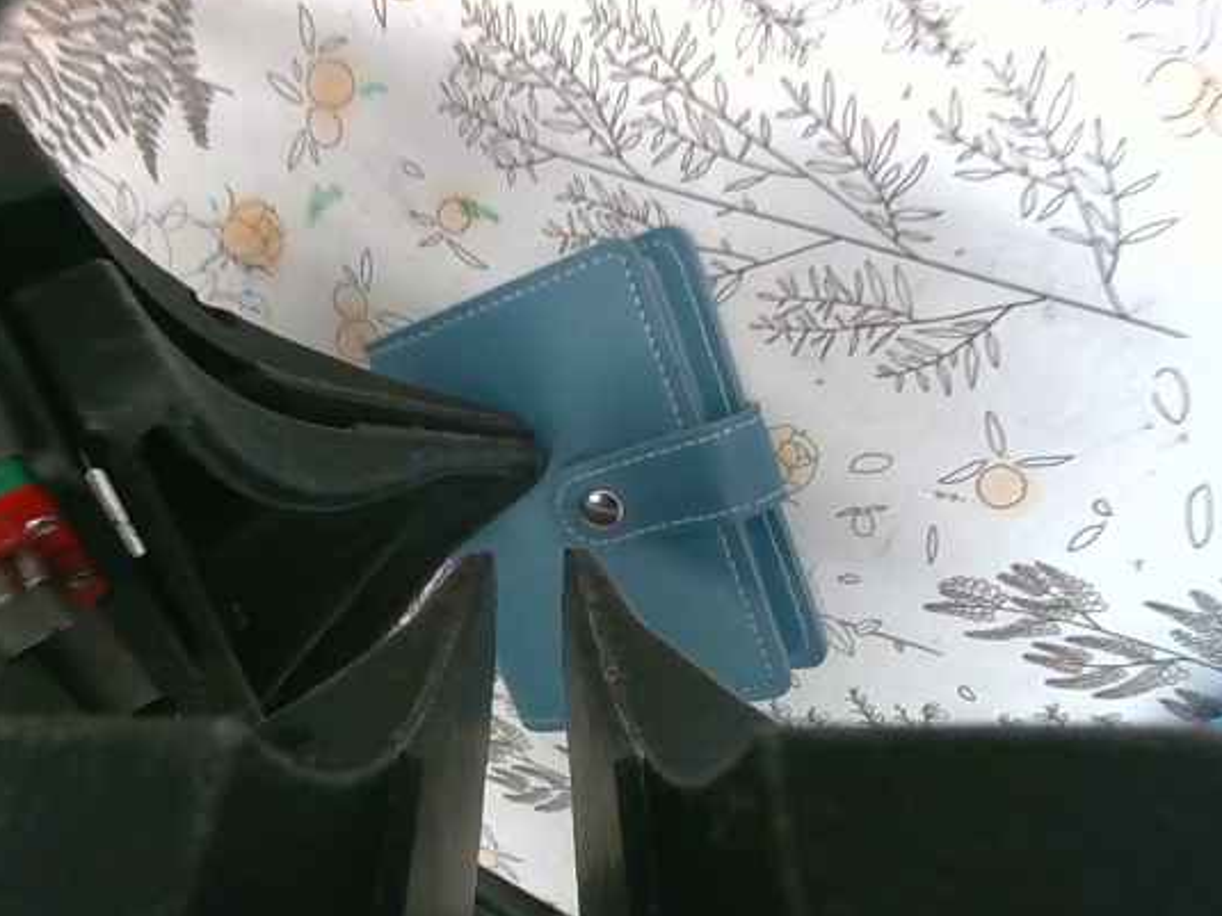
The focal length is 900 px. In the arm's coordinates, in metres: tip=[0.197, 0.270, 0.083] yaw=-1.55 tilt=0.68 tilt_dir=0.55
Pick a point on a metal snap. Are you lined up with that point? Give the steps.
Metal snap: at (604, 510)
Going straight down, the gripper lands at: (613, 490)
Error right in the picture ≈ -0.002 m
Error up in the picture ≈ -0.005 m
Picture right, in the arm's axes = (cos(yaw), sin(yaw)) = (cos(-1.55), sin(-1.55)) = (0.021, -1.000)
Picture up, in the arm's axes = (-sin(yaw), cos(yaw)) = (1.000, 0.021)
Move = error right · picture right + error up · picture up = -0.002 · (0.021, -1.000) + (-0.005) · (1.000, 0.021) = (-0.005, 0.002) m
Target = tip + move = (0.197, 0.270) + (-0.005, 0.002) = (0.192, 0.272) m
Length of the move = √((-0.005)² + 0.002²) = 0.005 m
Lined up (within 0.02 m)? 0.005 < 0.02, so yes
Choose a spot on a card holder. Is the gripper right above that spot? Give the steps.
Card holder: at (604, 346)
Going straight down, the gripper lands at: (613, 490)
Error right in the picture ≈ -0.004 m
Error up in the picture ≈ 0.030 m
Picture right, in the arm's axes = (cos(yaw), sin(yaw)) = (cos(-1.55), sin(-1.55)) = (0.021, -1.000)
Picture up, in the arm's axes = (-sin(yaw), cos(yaw)) = (1.000, 0.021)
Move = error right · picture right + error up · picture up = -0.004 · (0.021, -1.000) + 0.030 · (1.000, 0.021) = (0.030, 0.005) m
Target = tip + move = (0.197, 0.270) + (0.030, 0.005) = (0.227, 0.275) m
Length of the move = √(0.030² + 0.005²) = 0.030 m
Lined up (within 0.02 m)? 0.030 ≥ 0.02, so no
